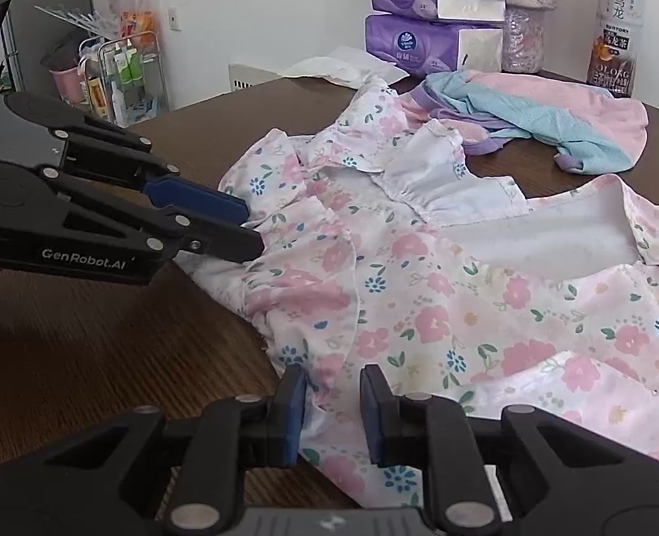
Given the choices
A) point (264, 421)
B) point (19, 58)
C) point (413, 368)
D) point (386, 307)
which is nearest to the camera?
point (264, 421)

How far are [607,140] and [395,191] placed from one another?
206 millimetres

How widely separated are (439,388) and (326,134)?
0.20 m

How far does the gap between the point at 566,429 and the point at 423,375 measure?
0.315ft

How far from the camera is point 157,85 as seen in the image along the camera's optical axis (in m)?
1.68

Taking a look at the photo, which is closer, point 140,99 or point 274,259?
point 274,259

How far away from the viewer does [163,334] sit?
0.20m

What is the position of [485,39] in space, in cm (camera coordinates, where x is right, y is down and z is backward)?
(17.5, -25.5, -46.3)

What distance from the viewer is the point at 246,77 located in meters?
1.23

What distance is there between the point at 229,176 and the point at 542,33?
1.687 ft

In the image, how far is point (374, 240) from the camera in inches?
9.46

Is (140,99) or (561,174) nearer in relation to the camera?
(561,174)

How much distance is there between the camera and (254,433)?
3.43 inches

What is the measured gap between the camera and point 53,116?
0.655 ft

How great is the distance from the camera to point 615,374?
14.3cm

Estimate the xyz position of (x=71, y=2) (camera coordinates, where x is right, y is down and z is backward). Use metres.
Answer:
(-1.466, -1.498, -2.055)

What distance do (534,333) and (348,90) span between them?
36.8 cm

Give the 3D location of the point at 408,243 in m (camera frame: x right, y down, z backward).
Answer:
(0.038, -0.012, -0.226)

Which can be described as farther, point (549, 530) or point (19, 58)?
point (19, 58)

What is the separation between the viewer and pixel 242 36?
117.2cm

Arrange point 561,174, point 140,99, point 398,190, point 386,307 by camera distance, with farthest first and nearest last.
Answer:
point 140,99 → point 561,174 → point 398,190 → point 386,307

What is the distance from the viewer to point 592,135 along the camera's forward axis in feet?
1.10

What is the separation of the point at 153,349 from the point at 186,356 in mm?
17
